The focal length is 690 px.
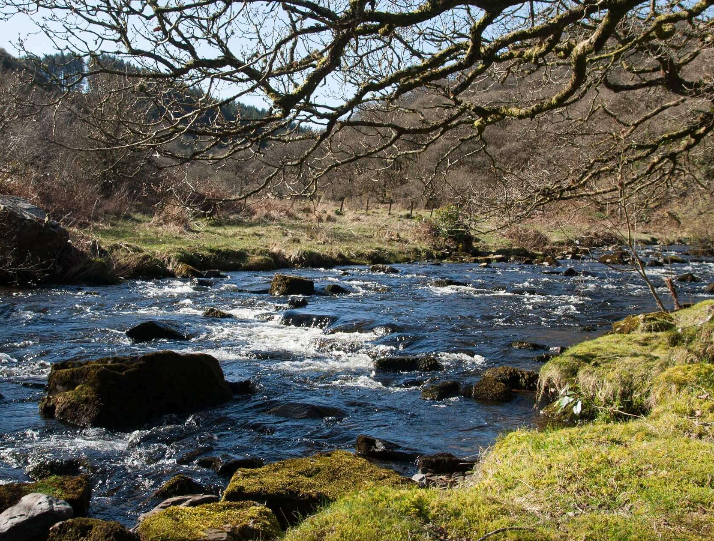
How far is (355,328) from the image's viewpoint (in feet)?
43.9

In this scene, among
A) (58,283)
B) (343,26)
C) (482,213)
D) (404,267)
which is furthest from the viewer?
(404,267)

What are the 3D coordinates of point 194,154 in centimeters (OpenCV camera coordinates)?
(-123, -88, 511)

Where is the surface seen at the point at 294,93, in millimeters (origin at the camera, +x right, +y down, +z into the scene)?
(-426, -1204, 4619)

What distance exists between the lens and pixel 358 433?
7827 mm

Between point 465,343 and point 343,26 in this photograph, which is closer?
point 343,26

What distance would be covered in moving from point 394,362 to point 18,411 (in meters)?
5.41

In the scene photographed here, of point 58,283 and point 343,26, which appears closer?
point 343,26

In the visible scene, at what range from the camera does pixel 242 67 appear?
4.12m

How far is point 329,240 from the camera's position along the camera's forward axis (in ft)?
88.2

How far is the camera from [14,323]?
1274 cm

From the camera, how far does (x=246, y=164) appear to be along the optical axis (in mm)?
35695

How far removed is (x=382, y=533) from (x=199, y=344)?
28.7 ft

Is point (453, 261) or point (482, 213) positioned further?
point (453, 261)

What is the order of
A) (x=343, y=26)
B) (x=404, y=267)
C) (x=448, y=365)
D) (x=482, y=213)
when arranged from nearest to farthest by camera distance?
1. (x=343, y=26)
2. (x=482, y=213)
3. (x=448, y=365)
4. (x=404, y=267)

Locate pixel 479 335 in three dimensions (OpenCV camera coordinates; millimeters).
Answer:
(2272, 1206, 13193)

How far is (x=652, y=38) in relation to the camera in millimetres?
7165

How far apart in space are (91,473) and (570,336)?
9244mm

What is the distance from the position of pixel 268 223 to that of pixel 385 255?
686 centimetres

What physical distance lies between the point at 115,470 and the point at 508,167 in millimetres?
6458

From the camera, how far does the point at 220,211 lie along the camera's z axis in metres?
29.1

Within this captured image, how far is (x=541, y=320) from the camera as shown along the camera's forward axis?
48.7 ft

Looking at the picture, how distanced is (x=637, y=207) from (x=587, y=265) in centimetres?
1610
